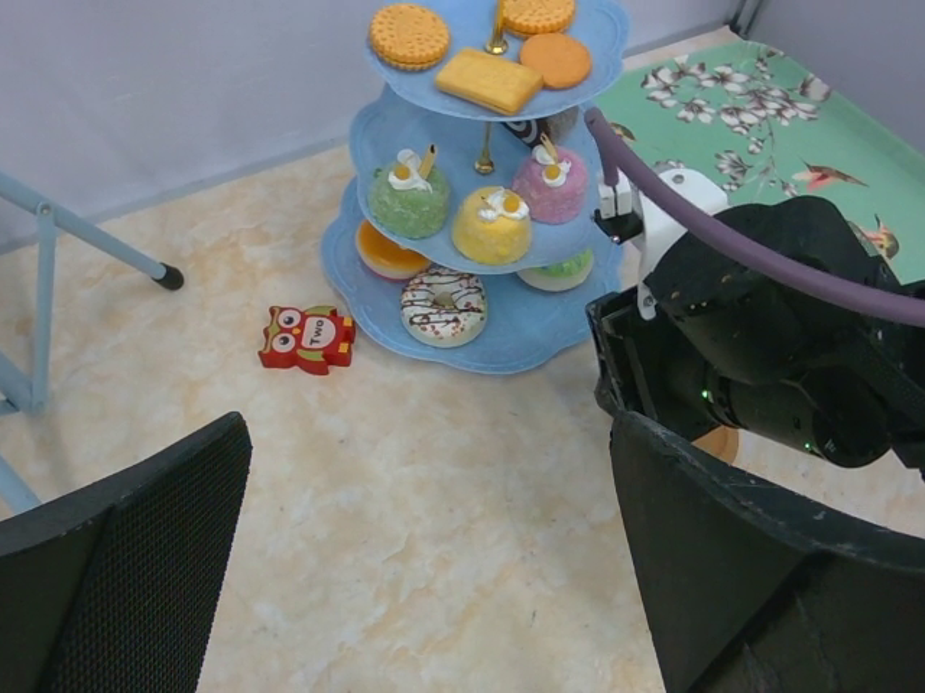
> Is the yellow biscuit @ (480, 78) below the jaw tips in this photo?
No
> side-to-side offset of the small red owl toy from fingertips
Left: 3.7 inches
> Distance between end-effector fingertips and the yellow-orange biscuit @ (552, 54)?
11.8 inches
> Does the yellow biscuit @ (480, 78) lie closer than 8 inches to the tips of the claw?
No
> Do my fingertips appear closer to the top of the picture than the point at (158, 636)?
Yes
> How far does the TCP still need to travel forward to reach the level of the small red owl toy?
9.4 inches
